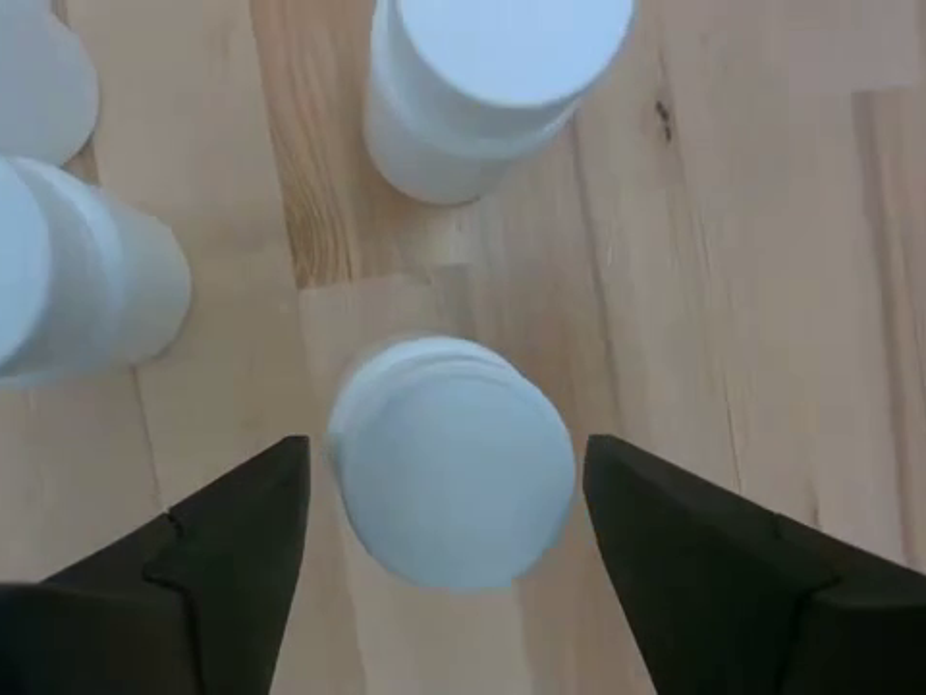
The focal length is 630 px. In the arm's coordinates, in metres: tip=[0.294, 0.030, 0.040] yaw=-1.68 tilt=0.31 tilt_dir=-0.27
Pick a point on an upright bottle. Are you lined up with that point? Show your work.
Upright bottle: pixel (450, 460)
Where the gripper would land: (448, 461)
Error right in the image ≈ -0.002 m
Error up in the image ≈ 0.004 m
Image right, in the arm's axes = (cos(yaw), sin(yaw)) = (cos(-1.68), sin(-1.68)) = (-0.109, -0.994)
Image up, in the arm's axes = (-sin(yaw), cos(yaw)) = (0.994, -0.109)
Move = error right * image right + error up * image up = -0.002 * (-0.109, -0.994) + 0.004 * (0.994, -0.109) = (0.004, 0.002) m
Goal = tip + move = (0.294, 0.030) + (0.004, 0.002) = (0.298, 0.032) m
Length of the move = sqrt(0.004^2 + 0.002^2) = 0.004 m
Lined up (within 0.02 m)? 0.004 < 0.02, so yes
